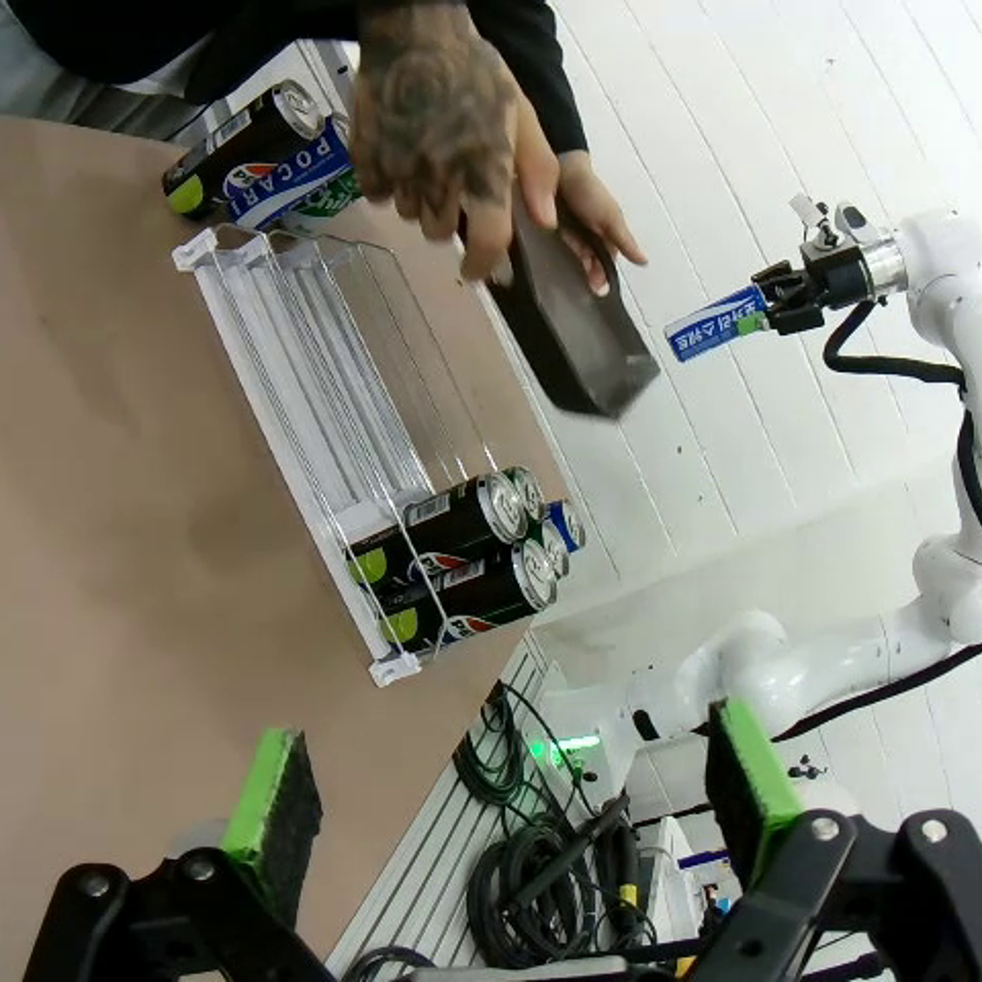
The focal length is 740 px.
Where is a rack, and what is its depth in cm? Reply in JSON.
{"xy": [326, 336], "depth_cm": 66.9}
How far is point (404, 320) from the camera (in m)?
0.856
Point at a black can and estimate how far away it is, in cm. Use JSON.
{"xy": [459, 526], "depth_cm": 52.6}
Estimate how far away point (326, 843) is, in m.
0.435
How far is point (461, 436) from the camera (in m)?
0.886
